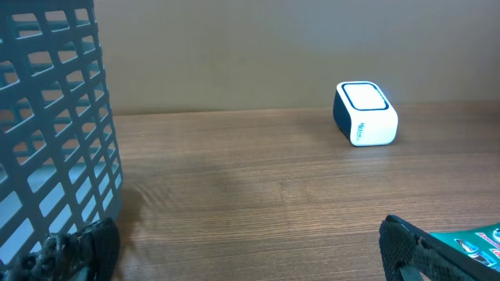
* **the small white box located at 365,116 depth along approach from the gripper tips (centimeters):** 35.1
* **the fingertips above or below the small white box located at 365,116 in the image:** below
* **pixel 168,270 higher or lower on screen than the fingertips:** lower
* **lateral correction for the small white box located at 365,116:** right
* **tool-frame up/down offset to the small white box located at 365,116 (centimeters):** down by 8.6
